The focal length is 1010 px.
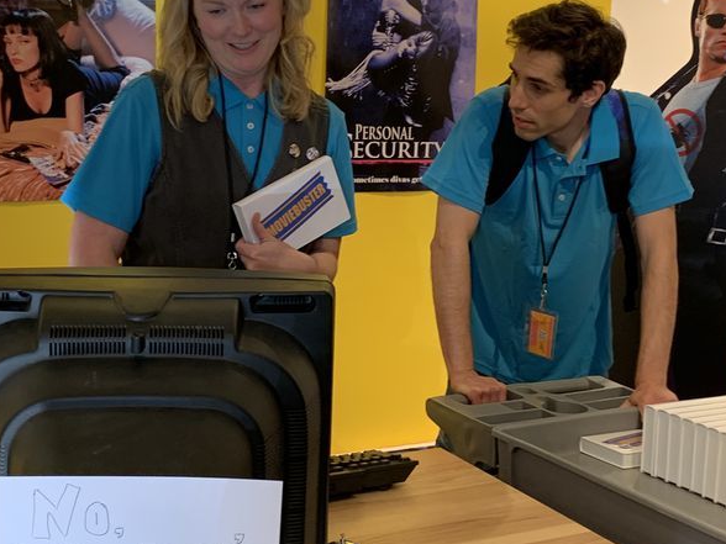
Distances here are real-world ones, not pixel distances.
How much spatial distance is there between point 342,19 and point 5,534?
327 cm

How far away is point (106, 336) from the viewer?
90 centimetres

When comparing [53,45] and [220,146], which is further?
[53,45]

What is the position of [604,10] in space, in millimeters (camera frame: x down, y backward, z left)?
(-1146, -4385, -1057)

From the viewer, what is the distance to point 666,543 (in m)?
1.36

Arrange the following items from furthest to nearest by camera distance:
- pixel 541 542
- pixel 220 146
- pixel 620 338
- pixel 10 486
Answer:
pixel 620 338 → pixel 220 146 → pixel 541 542 → pixel 10 486

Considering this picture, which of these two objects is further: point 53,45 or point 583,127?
point 53,45

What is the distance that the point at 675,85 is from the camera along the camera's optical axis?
421 cm

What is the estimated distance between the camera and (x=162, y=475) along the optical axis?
0.88m

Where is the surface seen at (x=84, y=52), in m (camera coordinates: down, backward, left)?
(-0.77, -3.50, 0.97)

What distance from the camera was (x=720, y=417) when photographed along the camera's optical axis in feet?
4.72

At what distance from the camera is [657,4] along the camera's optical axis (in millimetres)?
4296

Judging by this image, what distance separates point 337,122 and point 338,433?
2.37 meters

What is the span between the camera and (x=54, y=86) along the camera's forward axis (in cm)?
348

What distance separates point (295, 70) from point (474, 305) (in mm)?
760

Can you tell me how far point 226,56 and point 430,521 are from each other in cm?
95

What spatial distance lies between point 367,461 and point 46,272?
23.4 inches

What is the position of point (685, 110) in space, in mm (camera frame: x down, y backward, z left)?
(-668, -4146, -1333)

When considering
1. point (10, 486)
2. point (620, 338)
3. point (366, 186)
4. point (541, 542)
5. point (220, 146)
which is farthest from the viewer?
point (366, 186)

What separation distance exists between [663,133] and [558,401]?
0.84 metres

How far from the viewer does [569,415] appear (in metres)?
1.68

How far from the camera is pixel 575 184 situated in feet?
7.37

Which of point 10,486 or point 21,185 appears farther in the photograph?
point 21,185
